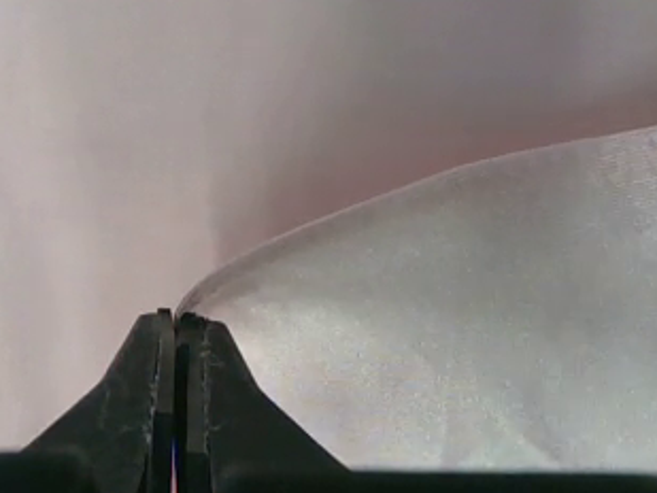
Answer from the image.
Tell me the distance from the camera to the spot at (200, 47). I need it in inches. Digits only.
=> 5.9
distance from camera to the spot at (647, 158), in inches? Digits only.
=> 5.0
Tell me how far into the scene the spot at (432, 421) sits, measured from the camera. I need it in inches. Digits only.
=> 6.2
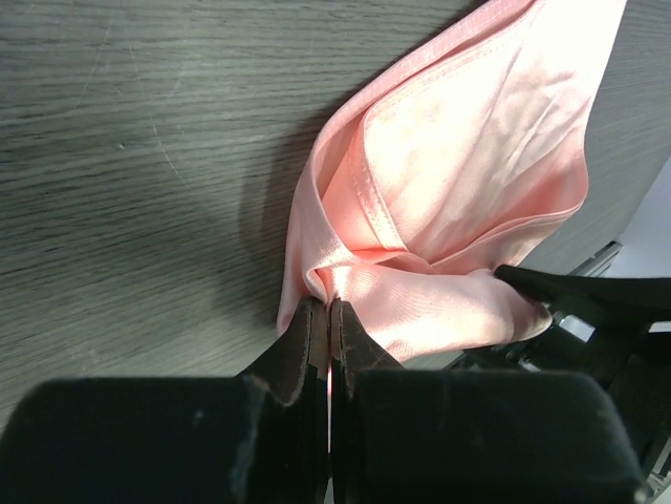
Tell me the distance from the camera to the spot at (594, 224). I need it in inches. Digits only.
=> 18.4
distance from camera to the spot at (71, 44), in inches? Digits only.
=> 3.1
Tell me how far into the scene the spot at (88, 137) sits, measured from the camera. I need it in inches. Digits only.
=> 3.5
